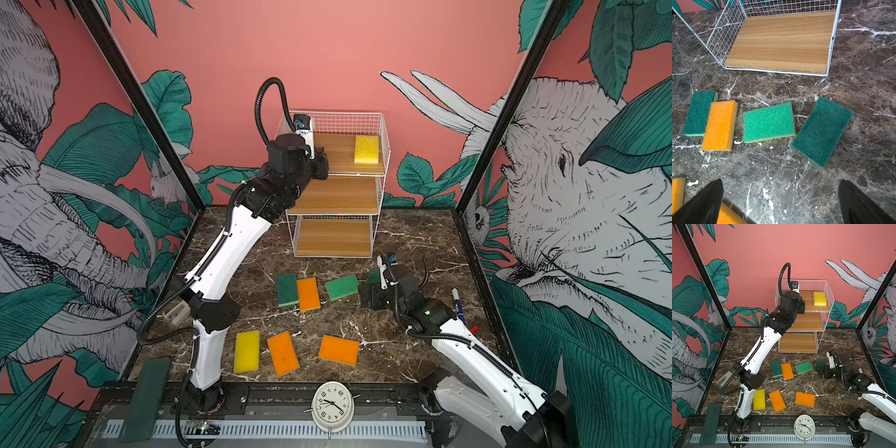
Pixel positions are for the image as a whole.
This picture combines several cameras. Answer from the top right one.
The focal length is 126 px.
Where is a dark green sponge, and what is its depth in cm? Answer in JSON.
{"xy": [822, 131], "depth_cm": 24.1}
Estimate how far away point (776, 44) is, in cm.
35.2
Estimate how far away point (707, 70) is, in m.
0.413
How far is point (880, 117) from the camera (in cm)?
24.3
